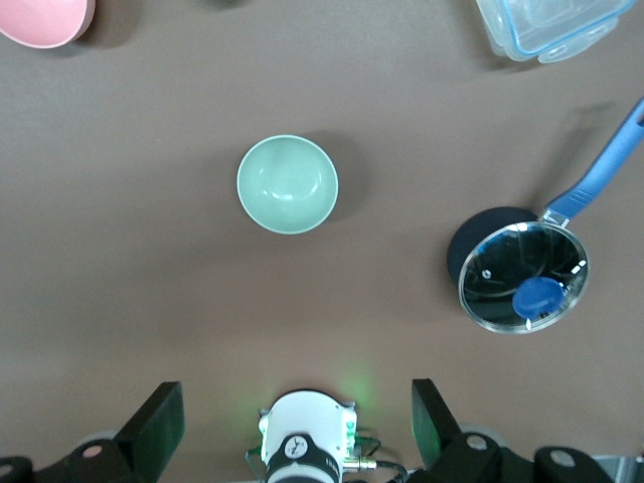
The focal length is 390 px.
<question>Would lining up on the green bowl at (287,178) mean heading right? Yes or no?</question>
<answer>No.</answer>
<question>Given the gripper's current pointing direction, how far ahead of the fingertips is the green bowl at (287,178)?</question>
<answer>41.3 cm.</answer>
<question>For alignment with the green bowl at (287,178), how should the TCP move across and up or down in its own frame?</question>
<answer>3.8 cm to the left; 10.6 cm up.</answer>
